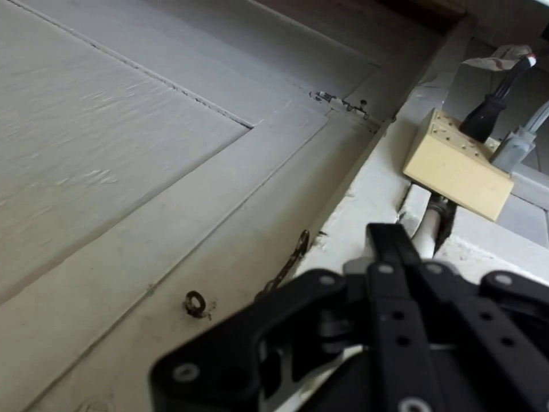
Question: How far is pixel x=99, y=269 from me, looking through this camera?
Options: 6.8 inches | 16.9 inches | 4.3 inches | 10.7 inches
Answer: 10.7 inches

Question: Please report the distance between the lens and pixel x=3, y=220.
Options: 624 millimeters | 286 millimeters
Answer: 286 millimeters

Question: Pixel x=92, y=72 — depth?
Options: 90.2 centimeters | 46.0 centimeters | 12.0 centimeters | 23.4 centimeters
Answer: 46.0 centimeters

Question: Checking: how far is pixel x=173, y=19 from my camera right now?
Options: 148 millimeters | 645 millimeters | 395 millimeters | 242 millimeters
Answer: 645 millimeters

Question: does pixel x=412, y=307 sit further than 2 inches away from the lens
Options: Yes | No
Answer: Yes

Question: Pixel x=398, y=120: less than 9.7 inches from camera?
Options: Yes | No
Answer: No

